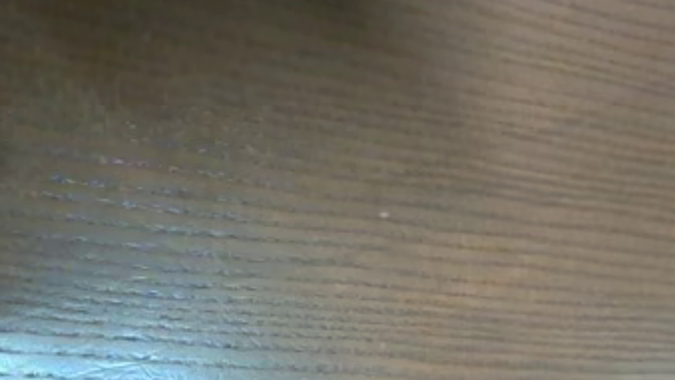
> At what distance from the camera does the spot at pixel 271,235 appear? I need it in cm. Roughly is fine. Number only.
17
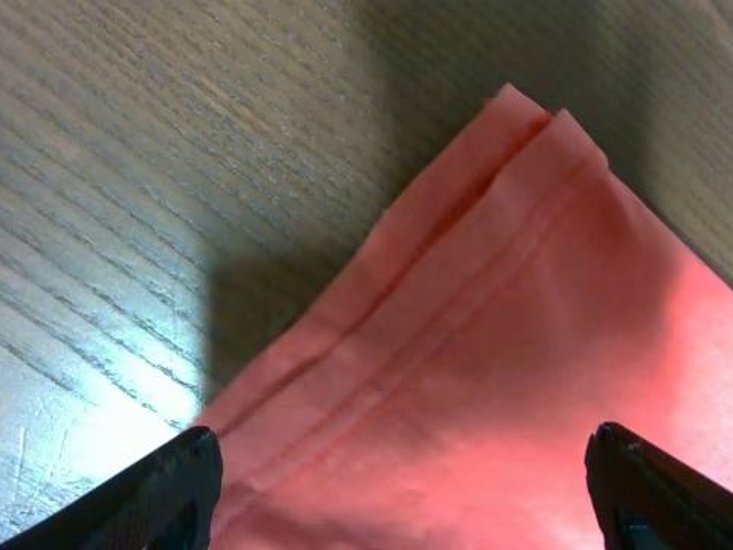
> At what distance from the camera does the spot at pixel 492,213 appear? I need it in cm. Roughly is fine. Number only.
13
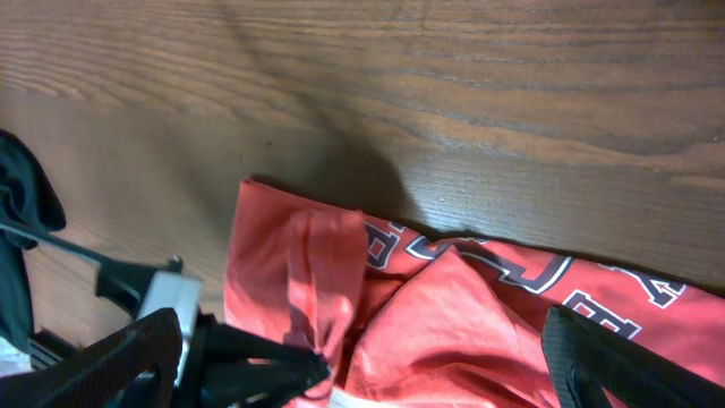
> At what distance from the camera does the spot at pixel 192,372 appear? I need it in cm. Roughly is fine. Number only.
21
